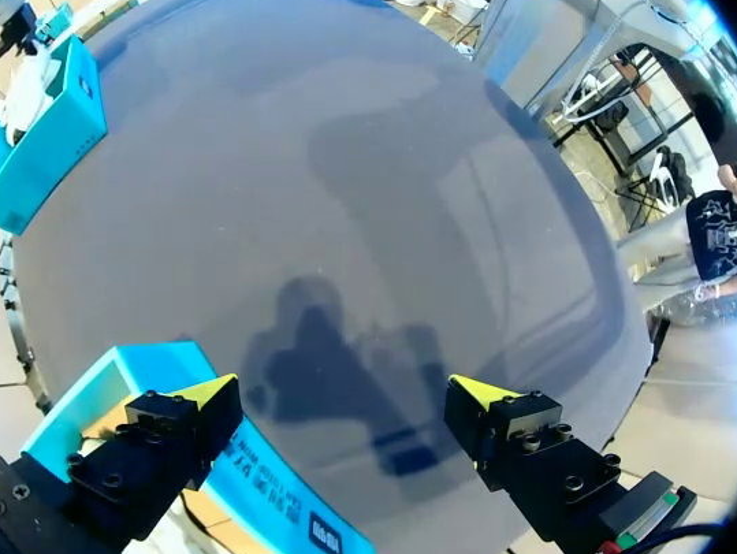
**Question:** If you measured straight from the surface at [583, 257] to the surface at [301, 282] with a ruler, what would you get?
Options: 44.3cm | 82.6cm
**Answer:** 44.3cm

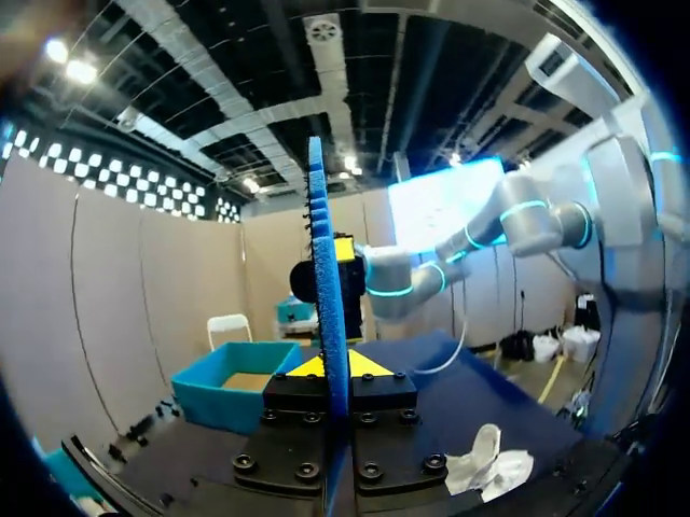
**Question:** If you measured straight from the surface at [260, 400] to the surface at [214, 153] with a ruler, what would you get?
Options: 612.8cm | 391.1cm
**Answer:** 612.8cm

